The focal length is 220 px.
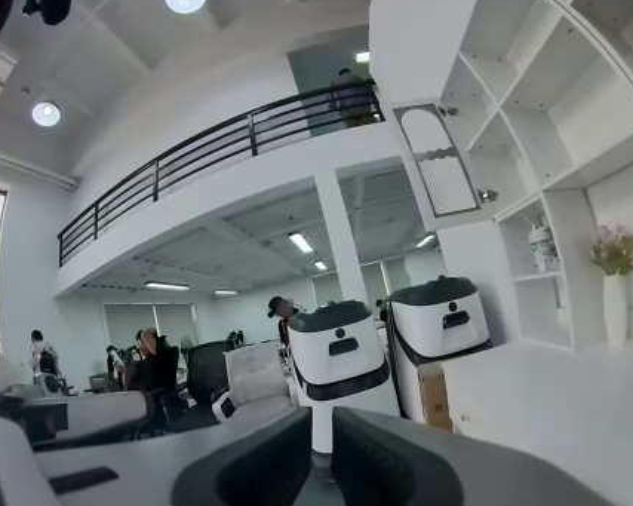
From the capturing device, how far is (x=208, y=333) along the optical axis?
20.427 feet

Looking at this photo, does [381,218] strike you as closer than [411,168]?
No

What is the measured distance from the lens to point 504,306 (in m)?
1.068

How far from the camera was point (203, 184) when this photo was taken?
2.453 meters

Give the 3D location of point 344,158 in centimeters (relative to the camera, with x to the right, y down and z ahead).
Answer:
(28.0, -97.3, 224.9)

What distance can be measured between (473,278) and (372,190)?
7.318 feet

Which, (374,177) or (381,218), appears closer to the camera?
(374,177)

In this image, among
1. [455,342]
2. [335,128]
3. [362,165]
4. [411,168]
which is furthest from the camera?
[335,128]

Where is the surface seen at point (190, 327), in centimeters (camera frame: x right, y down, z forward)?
(-402.5, 222.3, 629.6)

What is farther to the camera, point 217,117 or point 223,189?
point 217,117

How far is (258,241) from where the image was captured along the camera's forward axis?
4.025 meters

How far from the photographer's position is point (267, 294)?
6.294 m

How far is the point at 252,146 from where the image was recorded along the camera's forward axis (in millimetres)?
2664

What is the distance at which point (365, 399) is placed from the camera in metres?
1.041

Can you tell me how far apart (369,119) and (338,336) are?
8.474 ft

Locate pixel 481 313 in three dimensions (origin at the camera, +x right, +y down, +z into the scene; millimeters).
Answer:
(954, 319, 1080)

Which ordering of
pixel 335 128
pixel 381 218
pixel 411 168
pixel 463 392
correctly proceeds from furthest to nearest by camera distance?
pixel 381 218 → pixel 335 128 → pixel 411 168 → pixel 463 392

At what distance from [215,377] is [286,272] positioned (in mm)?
4716

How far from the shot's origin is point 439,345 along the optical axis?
3.441ft

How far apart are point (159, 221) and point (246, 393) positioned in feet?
7.515

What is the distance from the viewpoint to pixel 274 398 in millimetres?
1500

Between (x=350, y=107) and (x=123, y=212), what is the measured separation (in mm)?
3564

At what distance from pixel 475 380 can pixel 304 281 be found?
5.905m
